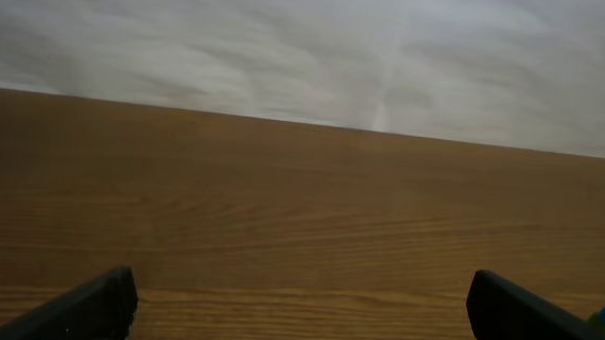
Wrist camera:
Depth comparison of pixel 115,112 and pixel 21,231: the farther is pixel 115,112.
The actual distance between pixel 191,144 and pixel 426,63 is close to 0.435 m.
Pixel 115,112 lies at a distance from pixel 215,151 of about 0.193 m.
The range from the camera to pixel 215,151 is 0.506 m.
